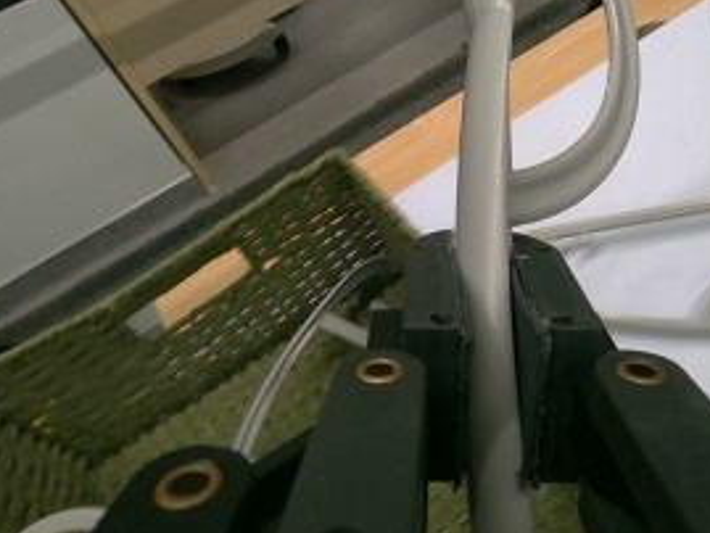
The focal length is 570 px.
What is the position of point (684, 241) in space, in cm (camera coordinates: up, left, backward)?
(1.7, -22.6, -36.9)

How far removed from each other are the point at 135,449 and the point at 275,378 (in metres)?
0.126

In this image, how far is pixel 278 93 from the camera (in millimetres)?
1729

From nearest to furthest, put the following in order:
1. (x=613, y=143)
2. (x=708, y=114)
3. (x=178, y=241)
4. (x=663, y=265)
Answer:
(x=613, y=143) → (x=663, y=265) → (x=708, y=114) → (x=178, y=241)

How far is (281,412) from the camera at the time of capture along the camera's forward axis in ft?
1.273

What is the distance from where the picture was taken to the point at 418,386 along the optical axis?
0.230ft

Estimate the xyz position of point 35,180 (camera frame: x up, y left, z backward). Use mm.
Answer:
(192, 706, -1351)

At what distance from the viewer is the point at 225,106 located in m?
1.771

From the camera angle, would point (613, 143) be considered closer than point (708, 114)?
Yes

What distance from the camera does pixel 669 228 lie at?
37.9 centimetres

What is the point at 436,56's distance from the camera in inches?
62.95

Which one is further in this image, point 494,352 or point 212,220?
point 212,220

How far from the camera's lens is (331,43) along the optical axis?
5.939 ft

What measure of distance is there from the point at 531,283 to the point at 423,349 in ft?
0.074

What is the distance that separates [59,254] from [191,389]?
49.21 inches

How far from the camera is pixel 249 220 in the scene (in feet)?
1.173
